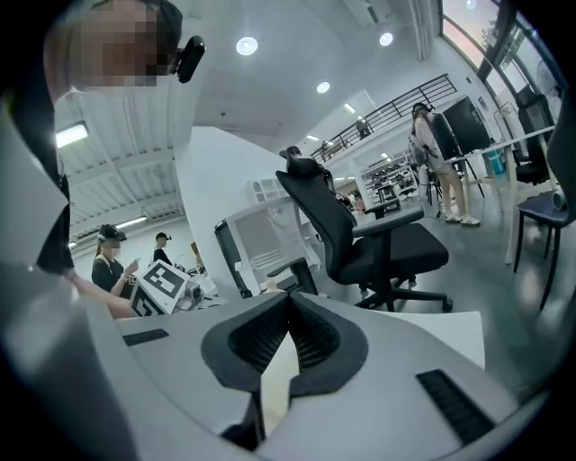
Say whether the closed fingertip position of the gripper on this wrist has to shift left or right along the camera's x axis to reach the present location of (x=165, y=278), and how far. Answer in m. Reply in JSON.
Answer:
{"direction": "left", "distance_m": 0.181}

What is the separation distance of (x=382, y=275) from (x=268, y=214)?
2.114ft

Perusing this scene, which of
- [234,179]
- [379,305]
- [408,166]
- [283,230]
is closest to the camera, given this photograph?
[379,305]

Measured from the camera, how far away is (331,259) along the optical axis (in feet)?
1.92

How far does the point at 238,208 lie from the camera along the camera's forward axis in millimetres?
2621

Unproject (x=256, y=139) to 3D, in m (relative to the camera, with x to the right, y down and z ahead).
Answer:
(-1.595, -4.451, 6.117)

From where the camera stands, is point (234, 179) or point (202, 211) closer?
point (202, 211)

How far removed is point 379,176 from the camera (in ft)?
14.75

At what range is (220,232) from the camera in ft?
5.08

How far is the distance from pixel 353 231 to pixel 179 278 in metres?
0.48

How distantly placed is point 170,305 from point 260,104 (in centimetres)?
656.9

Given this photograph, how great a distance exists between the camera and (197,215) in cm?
159.7

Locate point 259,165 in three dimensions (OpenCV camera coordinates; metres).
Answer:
(-0.748, -1.603, 3.321)

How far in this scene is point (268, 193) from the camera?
10.345ft

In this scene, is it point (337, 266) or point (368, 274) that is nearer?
point (368, 274)

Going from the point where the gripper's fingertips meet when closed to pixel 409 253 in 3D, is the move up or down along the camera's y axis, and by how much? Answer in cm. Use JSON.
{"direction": "down", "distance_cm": 4.9}

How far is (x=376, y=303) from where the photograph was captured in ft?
1.59

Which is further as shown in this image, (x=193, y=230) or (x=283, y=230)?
(x=193, y=230)

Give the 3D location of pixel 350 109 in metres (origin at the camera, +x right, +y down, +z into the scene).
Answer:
(2.629, -4.975, 4.396)

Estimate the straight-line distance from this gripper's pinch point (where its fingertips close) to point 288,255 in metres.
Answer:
0.80

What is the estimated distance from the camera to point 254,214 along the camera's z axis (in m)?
0.77

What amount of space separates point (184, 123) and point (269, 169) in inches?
94.44

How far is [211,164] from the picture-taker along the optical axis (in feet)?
8.05

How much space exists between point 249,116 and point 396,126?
5761mm

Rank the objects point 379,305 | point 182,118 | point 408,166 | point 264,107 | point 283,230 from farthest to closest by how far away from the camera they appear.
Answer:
point 264,107
point 408,166
point 182,118
point 283,230
point 379,305

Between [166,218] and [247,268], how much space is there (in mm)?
4685

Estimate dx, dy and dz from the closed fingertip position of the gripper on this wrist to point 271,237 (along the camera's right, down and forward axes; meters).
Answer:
(-0.101, 0.013, 0.744)
